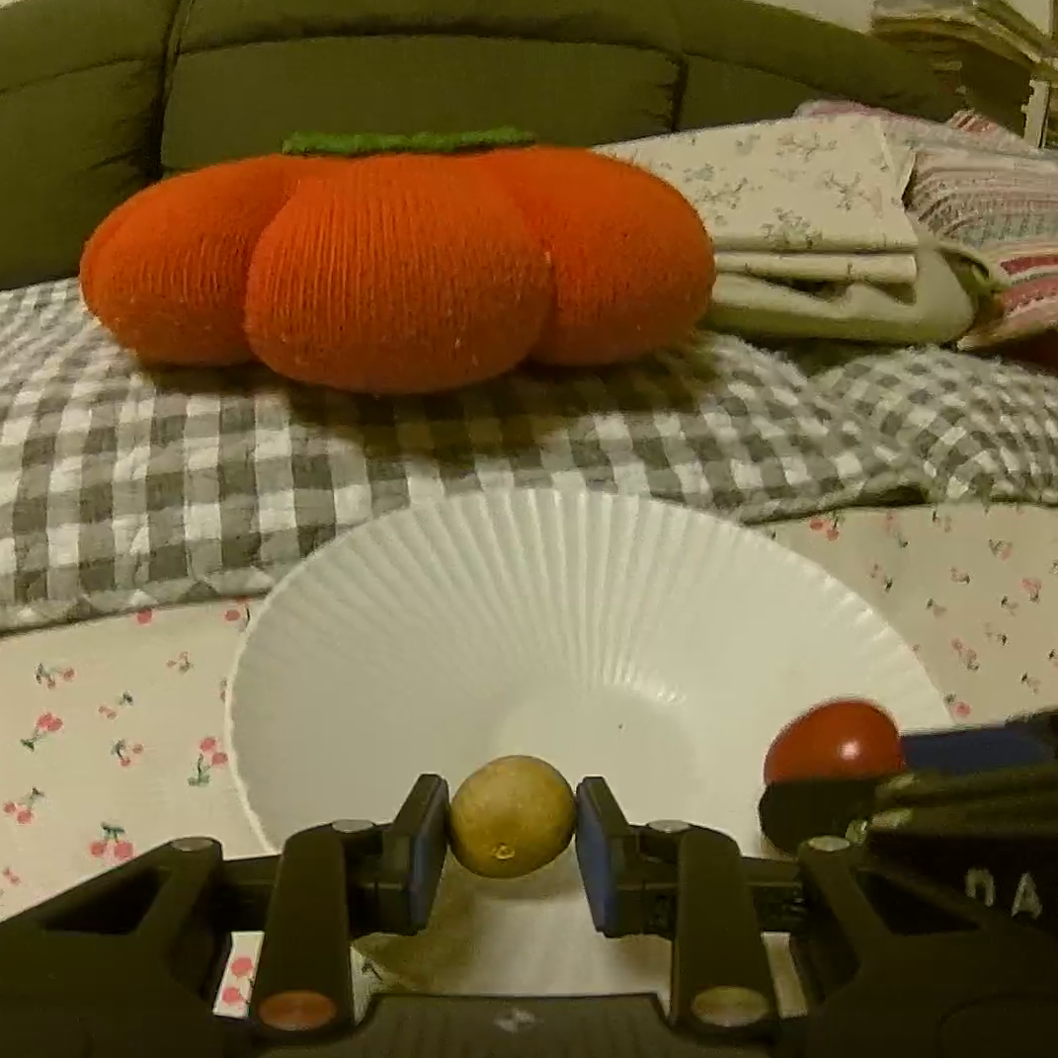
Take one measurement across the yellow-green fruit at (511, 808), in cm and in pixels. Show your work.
Actual span ≈ 2.4 cm
Edge pixels: (511, 756), (511, 877)
Span in the image = 877 − 756 = 121 px
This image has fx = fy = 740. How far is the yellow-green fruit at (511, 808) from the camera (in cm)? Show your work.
Depth = focal length × actual span ÷ span in the image = 740 × 2.4 ÷ 121 = 14.7 cm
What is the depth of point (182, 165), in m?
0.608
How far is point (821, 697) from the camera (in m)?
0.223
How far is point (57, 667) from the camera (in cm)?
24.2
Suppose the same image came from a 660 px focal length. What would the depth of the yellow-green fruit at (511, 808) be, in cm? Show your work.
Depth = focal length × actual span ÷ span in the image = 660 × 2.4 ÷ 121 = 13.1 cm
